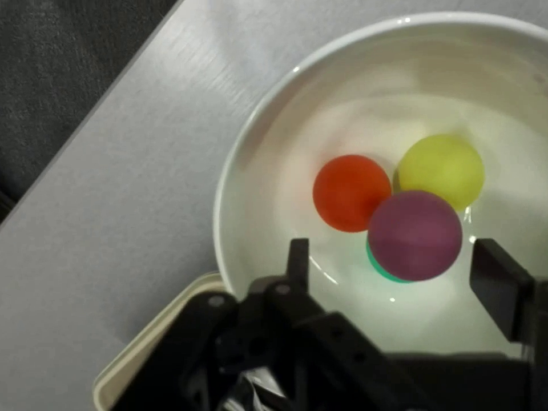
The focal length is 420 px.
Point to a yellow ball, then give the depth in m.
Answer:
[442,172], 0.195 m

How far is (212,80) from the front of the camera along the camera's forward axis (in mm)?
237

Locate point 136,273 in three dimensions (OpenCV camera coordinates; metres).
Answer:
(-0.094, 0.047, 0.299)

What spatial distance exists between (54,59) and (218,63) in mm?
1036

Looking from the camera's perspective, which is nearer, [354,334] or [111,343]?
[354,334]

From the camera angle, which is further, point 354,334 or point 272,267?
point 272,267

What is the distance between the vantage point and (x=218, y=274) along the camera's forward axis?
224mm

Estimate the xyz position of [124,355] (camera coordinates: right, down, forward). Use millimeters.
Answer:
(-90, 91, 263)

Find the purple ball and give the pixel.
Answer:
(415, 236)

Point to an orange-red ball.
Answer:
(350, 193)

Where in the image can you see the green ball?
(382, 270)

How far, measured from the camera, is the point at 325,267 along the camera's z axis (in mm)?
240

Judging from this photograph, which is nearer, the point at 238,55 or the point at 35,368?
the point at 238,55

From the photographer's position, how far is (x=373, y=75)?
0.600ft

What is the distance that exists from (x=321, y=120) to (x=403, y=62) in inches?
2.18

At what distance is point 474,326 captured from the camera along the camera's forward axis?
0.212m

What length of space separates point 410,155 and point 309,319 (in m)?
0.127

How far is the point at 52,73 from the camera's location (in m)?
1.105

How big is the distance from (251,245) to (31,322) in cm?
22.1

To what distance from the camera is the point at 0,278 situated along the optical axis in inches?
12.60

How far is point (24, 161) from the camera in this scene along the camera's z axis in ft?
3.941
